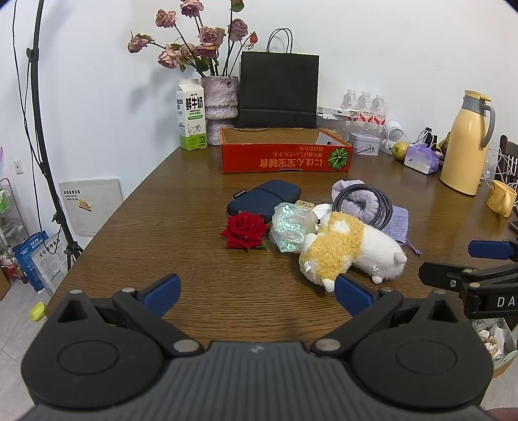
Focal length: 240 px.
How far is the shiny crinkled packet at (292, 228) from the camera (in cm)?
29.1
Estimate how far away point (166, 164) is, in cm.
61.7
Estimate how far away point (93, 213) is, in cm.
103.0
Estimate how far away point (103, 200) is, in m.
1.00
